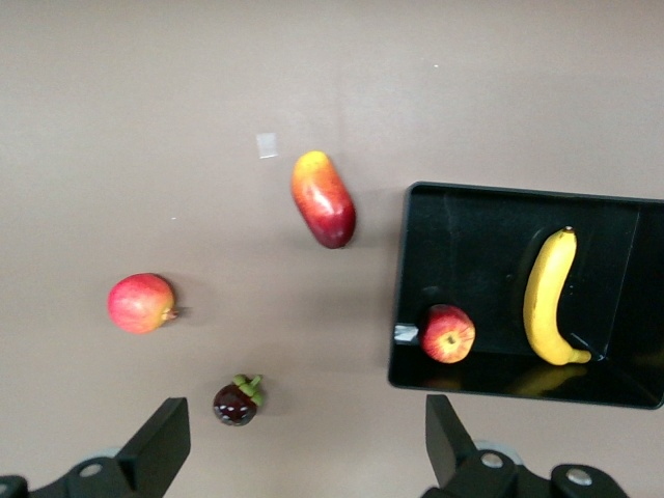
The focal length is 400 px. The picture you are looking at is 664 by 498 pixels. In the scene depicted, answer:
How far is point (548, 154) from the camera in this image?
0.499 m

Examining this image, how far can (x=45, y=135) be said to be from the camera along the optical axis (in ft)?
1.719

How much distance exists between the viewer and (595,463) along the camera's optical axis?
59.8cm

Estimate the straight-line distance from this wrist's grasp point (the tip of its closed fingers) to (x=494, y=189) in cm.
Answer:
33.7

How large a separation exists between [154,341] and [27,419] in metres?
0.260

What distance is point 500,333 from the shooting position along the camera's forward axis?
558 mm

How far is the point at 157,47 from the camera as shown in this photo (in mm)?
492

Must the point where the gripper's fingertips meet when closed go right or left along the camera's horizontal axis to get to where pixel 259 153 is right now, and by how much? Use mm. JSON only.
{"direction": "left", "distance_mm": 86}

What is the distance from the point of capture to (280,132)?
508 mm

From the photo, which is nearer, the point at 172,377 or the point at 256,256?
the point at 256,256

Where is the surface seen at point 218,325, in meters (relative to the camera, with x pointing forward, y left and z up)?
(0.573, 0.167, -0.102)

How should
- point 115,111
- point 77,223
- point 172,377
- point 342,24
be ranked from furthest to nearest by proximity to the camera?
point 172,377 > point 77,223 > point 115,111 > point 342,24

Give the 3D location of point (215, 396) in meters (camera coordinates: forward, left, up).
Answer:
(0.560, 0.168, -0.201)

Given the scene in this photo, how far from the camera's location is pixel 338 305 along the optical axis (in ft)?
1.830

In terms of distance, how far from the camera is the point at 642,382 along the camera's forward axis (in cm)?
49.6

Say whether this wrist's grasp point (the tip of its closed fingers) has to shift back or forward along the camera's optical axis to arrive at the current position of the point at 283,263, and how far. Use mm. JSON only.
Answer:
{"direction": "forward", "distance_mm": 382}

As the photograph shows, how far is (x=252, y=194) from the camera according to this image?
0.527m

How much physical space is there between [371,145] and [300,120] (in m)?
0.095

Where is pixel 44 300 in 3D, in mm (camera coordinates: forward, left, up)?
(579, 423, -68)

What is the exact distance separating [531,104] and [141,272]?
0.557m

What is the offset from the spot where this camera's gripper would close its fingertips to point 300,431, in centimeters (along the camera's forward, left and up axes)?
(44.3, 4.3, -20.7)

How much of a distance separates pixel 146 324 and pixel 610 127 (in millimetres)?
630

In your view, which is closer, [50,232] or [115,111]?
[115,111]

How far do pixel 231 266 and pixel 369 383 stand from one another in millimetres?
259

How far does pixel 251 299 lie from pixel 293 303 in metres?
0.058

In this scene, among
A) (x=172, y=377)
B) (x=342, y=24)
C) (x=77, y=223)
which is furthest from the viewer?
(x=172, y=377)
